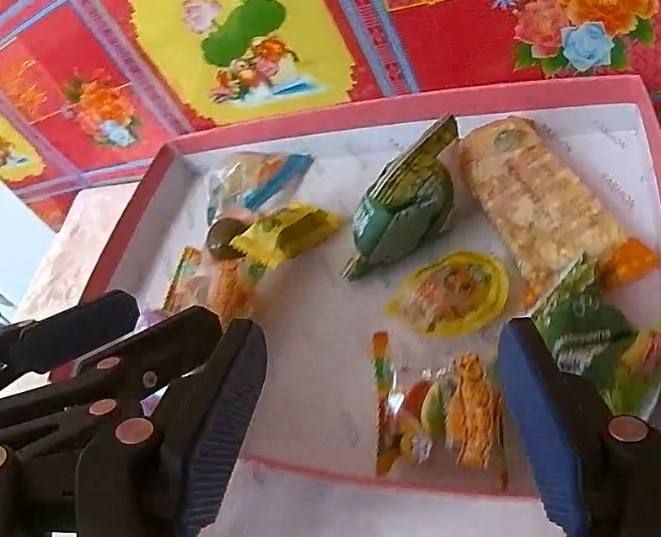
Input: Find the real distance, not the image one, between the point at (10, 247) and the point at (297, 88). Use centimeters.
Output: 61.3 centimetres
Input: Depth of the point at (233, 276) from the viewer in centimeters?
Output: 23.9 centimetres
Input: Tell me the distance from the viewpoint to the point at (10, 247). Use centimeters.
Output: 66.1 centimetres
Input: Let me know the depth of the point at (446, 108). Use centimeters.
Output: 23.9 centimetres
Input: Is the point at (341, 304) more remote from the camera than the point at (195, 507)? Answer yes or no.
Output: Yes
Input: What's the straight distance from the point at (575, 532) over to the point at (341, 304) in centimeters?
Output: 17.2 centimetres
